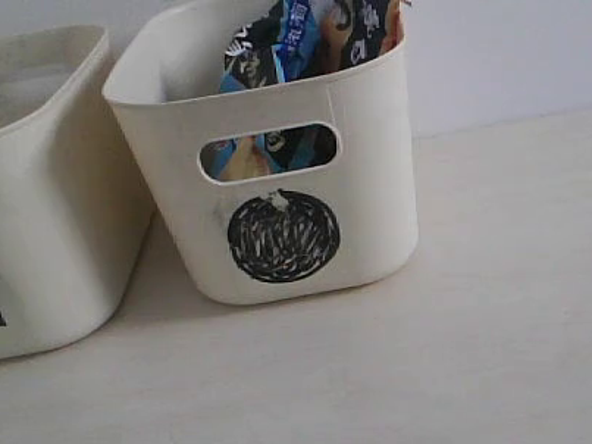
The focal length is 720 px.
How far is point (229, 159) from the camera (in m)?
0.444
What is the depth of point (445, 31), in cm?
60.7
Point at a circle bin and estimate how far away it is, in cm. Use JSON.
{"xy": [354, 199], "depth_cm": 44.0}
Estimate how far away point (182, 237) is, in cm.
44.6
